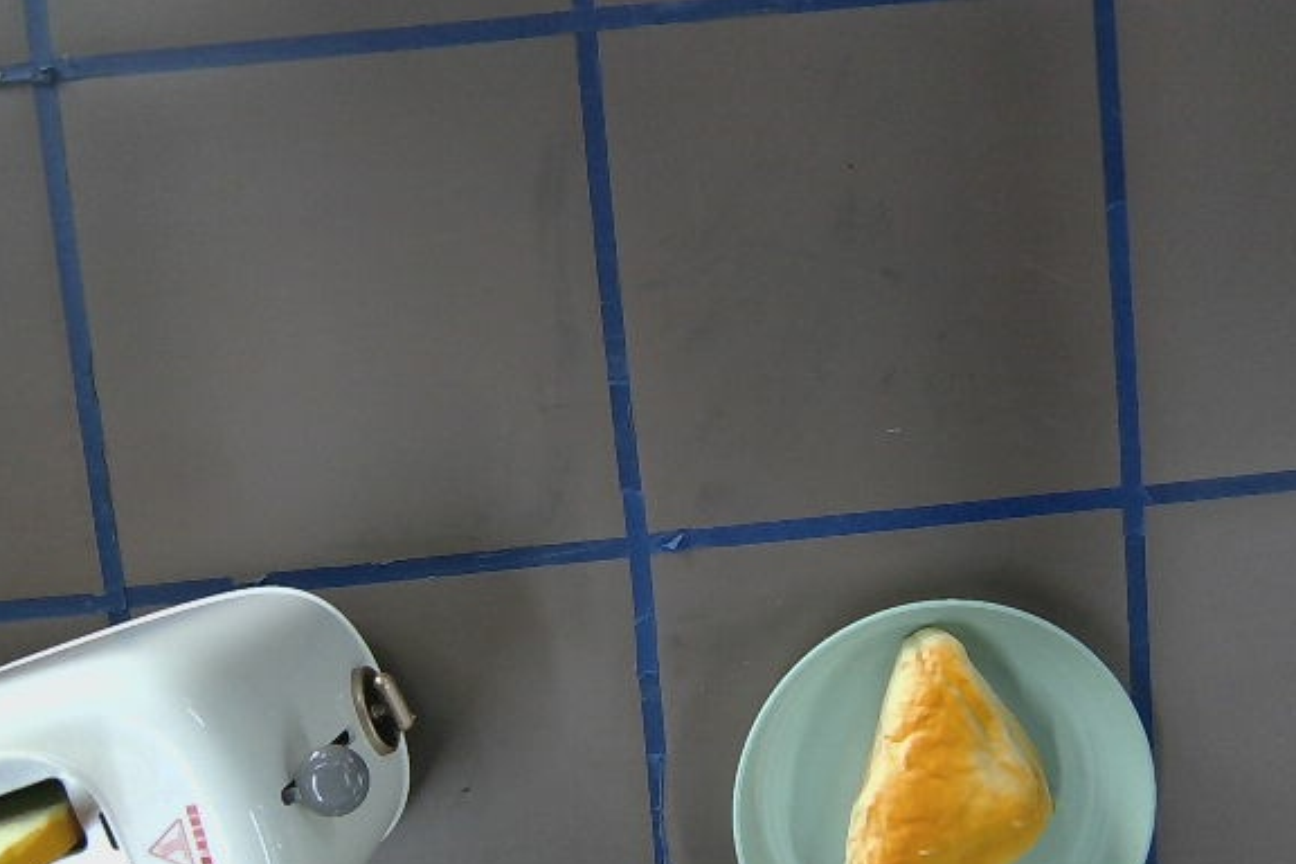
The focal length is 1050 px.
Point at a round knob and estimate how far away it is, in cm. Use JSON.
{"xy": [331, 781], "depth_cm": 35.2}
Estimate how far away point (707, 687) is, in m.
0.504
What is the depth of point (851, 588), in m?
0.500
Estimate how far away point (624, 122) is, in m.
0.475
